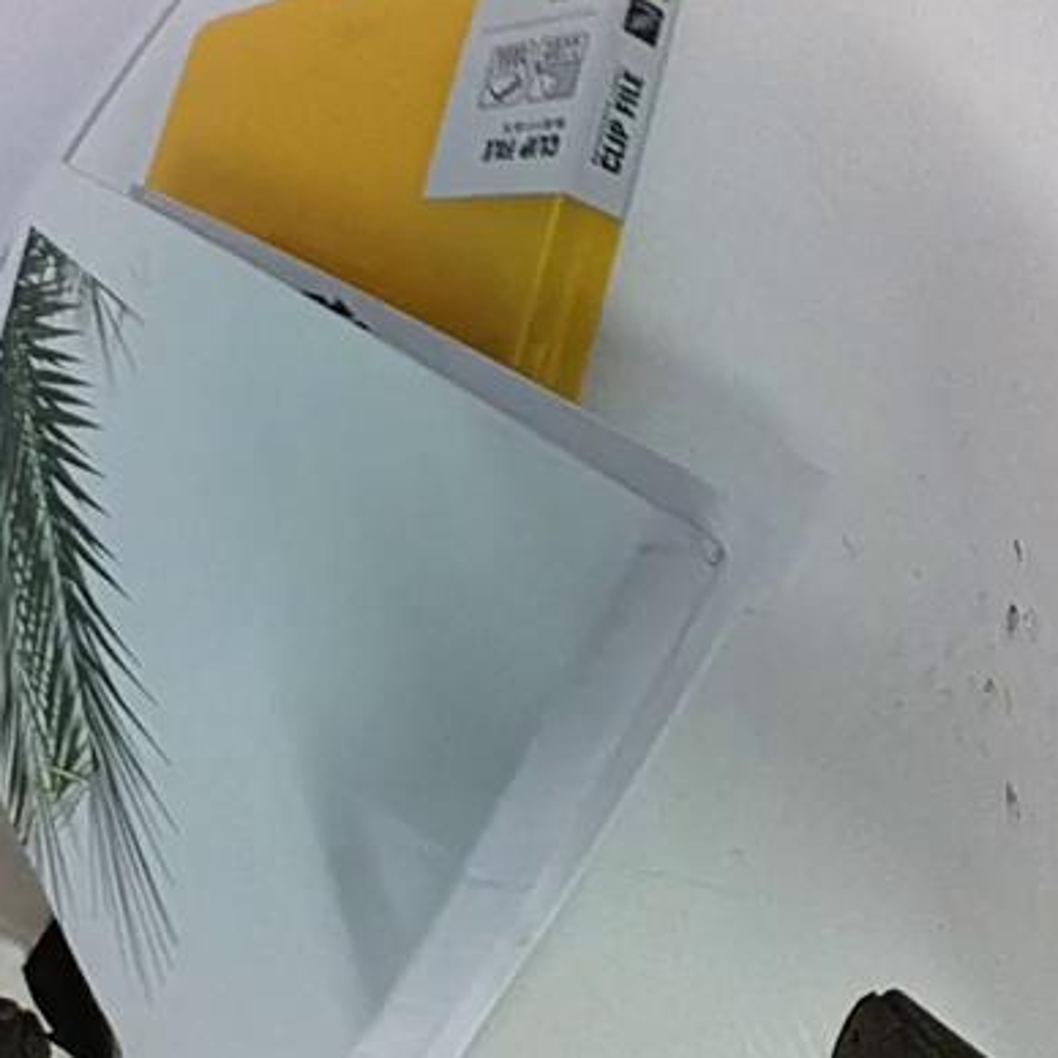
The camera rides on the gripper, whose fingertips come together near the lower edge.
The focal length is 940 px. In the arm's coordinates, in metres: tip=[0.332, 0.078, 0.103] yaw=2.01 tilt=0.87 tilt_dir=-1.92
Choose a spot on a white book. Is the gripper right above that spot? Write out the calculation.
White book: at (413, 609)
Going straight down, the gripper lands at: (802, 882)
Offset right in the image: about -0.032 m
Offset up in the image: about 0.052 m
Image right, in the arm's axes = (cos(yaw), sin(yaw)) = (cos(2.01), sin(2.01)) = (-0.425, 0.905)
Image up, in the arm's axes = (-sin(yaw), cos(yaw)) = (-0.905, -0.425)
Move = offset right * image right + offset up * image up = -0.032 * (-0.425, 0.905) + 0.052 * (-0.905, -0.425) = (-0.033, -0.051) m
Goal = tip + move = (0.332, 0.078) + (-0.033, -0.051) = (0.299, 0.027) m
Length of the move = sqrt((-0.033)^2 + (-0.051)^2) = 0.061 m
Lined up (within 0.02 m)? 0.061 >= 0.02, so no
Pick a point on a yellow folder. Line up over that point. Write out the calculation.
Yellow folder: at (312, 99)
Going straight down, the gripper lands at: (802, 882)
Offset right in the image: about -0.147 m
Offset up in the image: about 0.238 m
Image right, in the arm's axes = (cos(yaw), sin(yaw)) = (cos(2.01), sin(2.01)) = (-0.425, 0.905)
Image up, in the arm's axes = (-sin(yaw), cos(yaw)) = (-0.905, -0.425)
Move = offset right * image right + offset up * image up = -0.147 * (-0.425, 0.905) + 0.238 * (-0.905, -0.425) = (-0.153, -0.234) m
Goal = tip + move = (0.332, 0.078) + (-0.153, -0.234) = (0.179, -0.156) m
Length of the move = sqrt((-0.153)^2 + (-0.234)^2) = 0.280 m
Lined up to begin with (within 0.02 m)? 0.280 >= 0.02, so no
